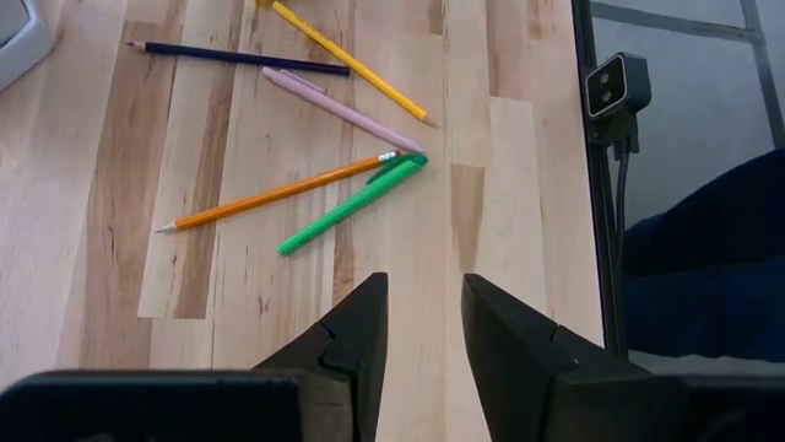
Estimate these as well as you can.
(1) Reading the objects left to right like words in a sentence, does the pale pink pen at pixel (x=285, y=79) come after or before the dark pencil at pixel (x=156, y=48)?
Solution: after
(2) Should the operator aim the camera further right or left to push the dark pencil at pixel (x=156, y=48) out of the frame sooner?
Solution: right
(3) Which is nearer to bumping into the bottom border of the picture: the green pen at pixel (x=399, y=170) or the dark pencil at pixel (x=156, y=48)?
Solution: the green pen
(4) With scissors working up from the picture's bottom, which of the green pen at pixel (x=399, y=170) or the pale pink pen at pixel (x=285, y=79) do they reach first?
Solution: the green pen
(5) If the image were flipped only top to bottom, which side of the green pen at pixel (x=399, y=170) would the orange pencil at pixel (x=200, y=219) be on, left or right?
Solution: left
